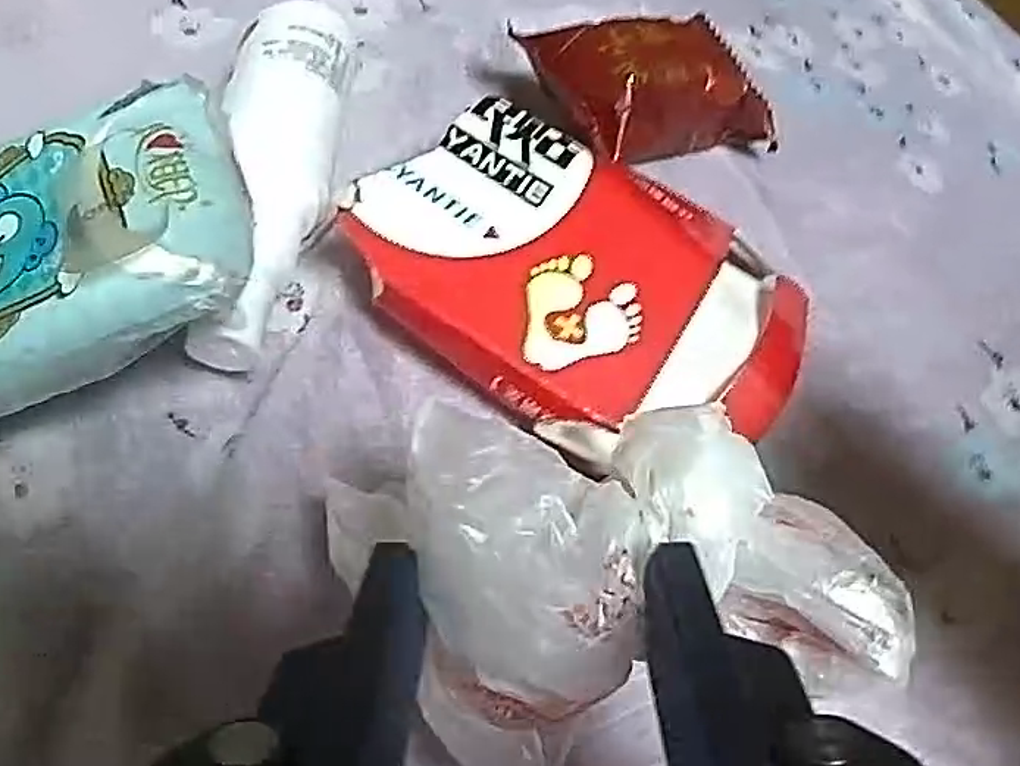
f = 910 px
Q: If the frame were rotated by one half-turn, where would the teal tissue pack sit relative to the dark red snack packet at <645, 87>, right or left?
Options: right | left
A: right
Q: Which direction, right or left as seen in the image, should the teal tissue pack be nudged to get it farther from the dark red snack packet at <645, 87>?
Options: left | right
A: left
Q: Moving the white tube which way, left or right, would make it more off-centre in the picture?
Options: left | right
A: left
